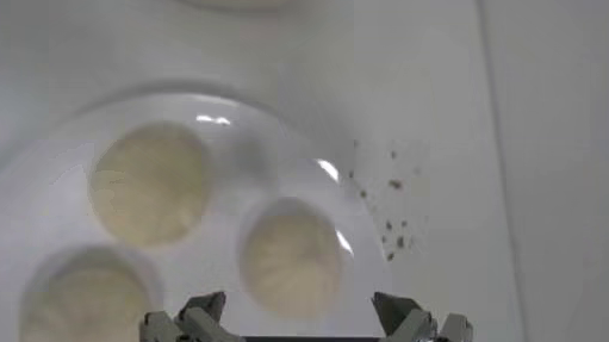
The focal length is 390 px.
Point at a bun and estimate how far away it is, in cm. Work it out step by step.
Pixel: (291, 261)
Opposite edges: (291, 212), (291, 317)
Span in pixels = 317 - 212 = 105 px
True span ≈ 8.4 cm
Depth = focal length * true span / span in pixels = 390 * 8.4 / 105 = 31.2 cm
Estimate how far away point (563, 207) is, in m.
0.418
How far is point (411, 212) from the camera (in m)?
0.359
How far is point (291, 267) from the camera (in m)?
0.316
